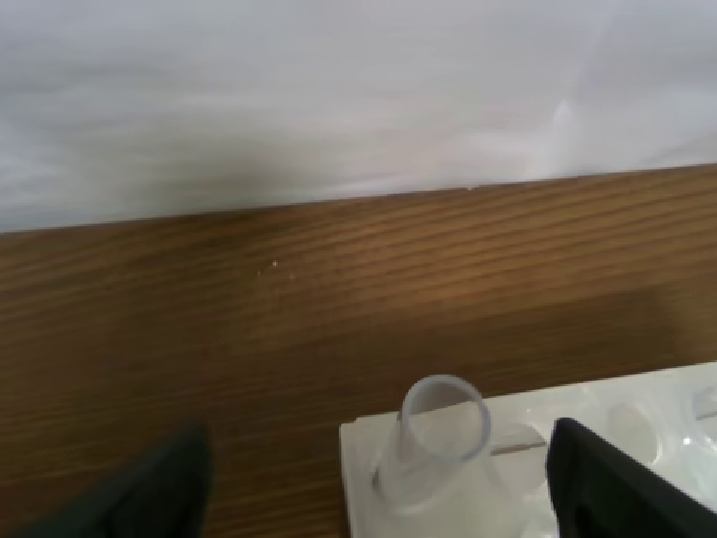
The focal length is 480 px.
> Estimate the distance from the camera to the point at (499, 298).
24.9 cm
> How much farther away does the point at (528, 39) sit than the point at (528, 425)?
8.2 cm
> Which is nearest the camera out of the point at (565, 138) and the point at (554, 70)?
The point at (554, 70)
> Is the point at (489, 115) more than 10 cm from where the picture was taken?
Yes
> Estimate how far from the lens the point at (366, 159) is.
25.9 cm
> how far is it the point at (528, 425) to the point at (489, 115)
16.9 cm
